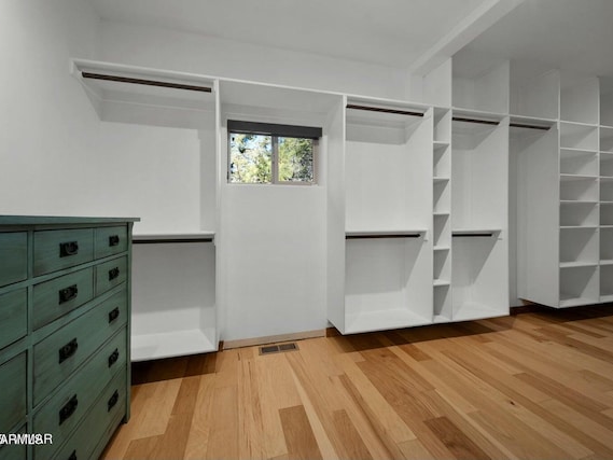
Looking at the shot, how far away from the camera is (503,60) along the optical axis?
2467 millimetres

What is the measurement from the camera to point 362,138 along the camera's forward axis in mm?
2436

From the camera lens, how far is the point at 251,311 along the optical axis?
2.22 m

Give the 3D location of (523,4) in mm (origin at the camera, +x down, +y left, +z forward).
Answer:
(-1587, -1529, 1835)

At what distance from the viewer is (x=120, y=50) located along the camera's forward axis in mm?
1983

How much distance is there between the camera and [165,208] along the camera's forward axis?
2.05m

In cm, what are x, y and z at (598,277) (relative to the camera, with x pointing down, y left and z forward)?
(50, -305, 271)

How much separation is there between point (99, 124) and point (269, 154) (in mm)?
1242

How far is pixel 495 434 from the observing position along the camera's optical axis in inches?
50.1

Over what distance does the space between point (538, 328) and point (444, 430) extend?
1.98 m

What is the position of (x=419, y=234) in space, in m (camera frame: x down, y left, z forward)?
(0.04, -1.02, 2.35)

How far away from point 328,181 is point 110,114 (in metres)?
1.72

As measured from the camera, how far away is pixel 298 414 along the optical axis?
1.44 m

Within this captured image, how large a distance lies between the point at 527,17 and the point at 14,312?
3.25m

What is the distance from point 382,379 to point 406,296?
964 mm

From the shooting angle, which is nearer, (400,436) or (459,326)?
(400,436)

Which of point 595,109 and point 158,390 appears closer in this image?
point 158,390

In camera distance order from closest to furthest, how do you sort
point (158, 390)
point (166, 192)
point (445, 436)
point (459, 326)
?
1. point (445, 436)
2. point (158, 390)
3. point (166, 192)
4. point (459, 326)

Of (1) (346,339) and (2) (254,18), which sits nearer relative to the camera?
(2) (254,18)

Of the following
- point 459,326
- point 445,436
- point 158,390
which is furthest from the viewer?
point 459,326

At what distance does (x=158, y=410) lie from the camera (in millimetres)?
1484

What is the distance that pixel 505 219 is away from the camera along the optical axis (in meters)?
2.37

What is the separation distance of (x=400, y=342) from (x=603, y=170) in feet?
10.9
